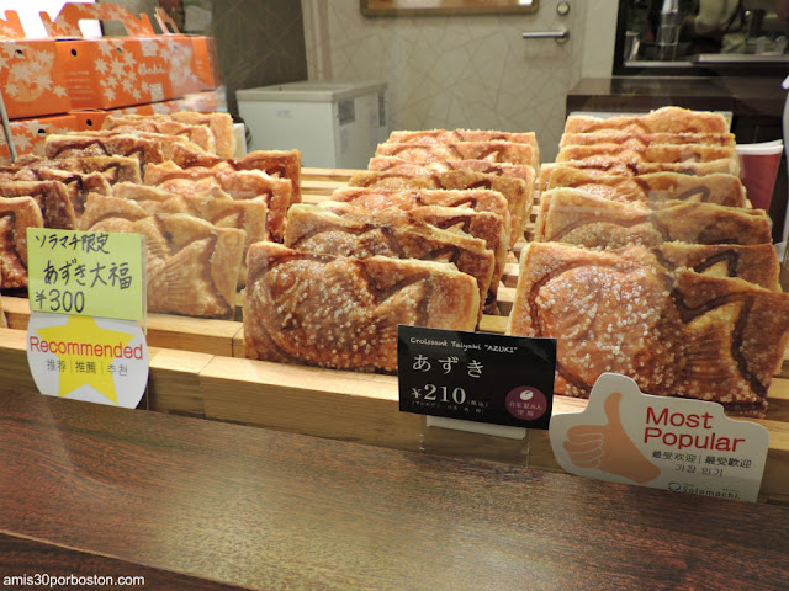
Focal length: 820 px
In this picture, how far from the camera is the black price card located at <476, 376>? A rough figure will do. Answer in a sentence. Looking through the camera, the black price card located at <476, 376> is about 485 millimetres away.
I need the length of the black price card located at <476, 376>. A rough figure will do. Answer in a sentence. Based on the photo, the length of the black price card located at <476, 376> is estimated at 93 millimetres.
